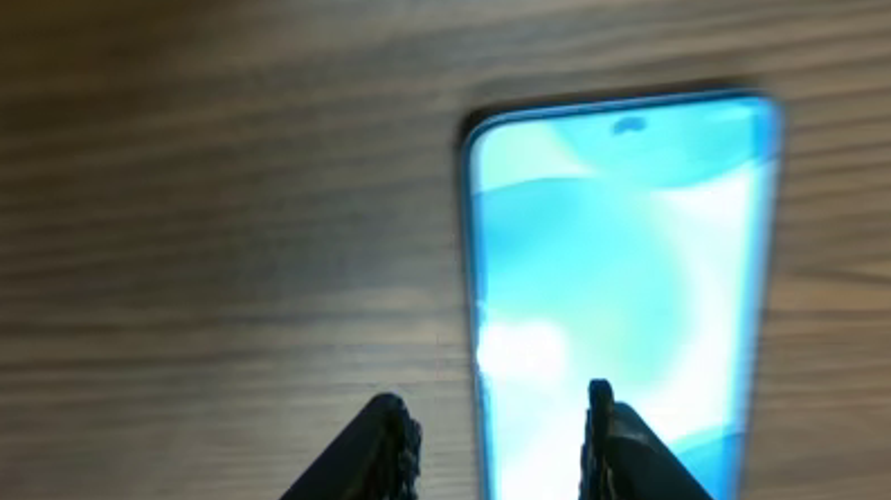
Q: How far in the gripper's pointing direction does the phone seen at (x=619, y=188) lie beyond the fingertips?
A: Estimated 8.4 cm.
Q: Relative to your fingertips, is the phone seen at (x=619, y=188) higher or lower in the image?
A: In the image, the phone seen at (x=619, y=188) appears higher than the fingertips.
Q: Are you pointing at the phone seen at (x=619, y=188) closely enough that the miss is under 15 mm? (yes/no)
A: no
